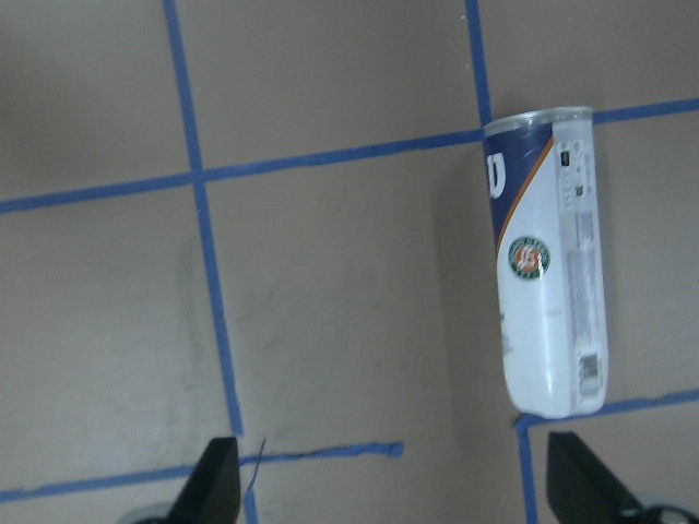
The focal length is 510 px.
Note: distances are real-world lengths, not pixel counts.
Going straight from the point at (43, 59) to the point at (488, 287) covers 40.7 centimetres.
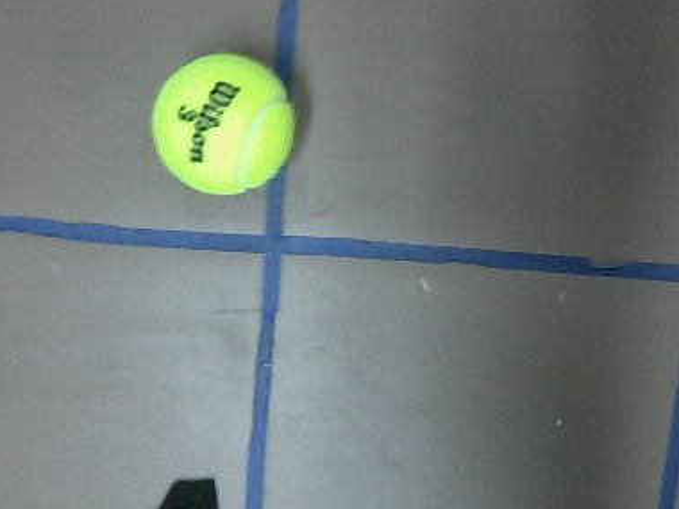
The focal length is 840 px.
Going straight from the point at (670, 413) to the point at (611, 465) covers 4.5 centimetres.
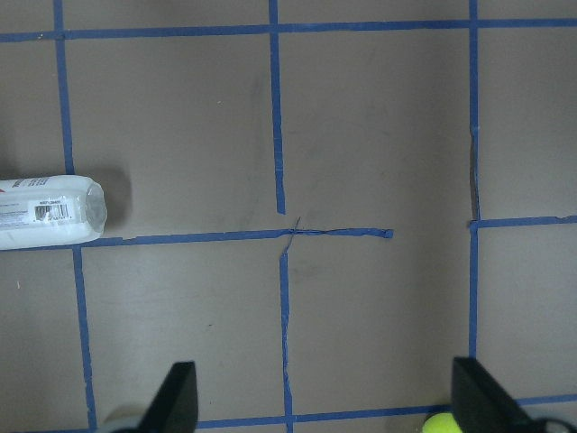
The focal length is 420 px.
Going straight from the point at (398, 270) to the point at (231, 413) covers 27.2 centimetres.
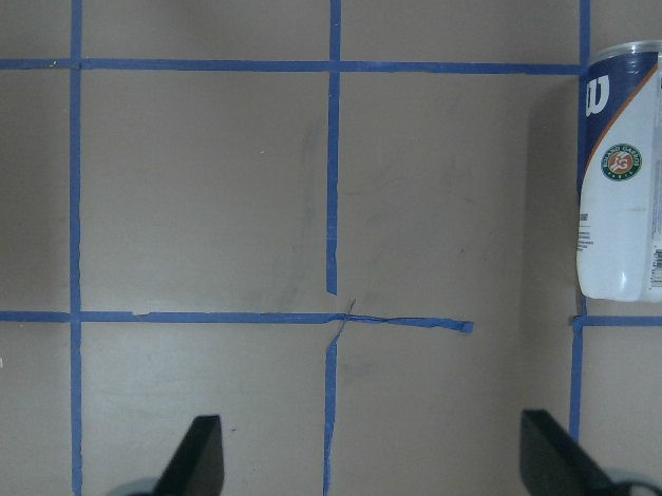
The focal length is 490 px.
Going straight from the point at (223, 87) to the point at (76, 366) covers 29.8 centimetres.
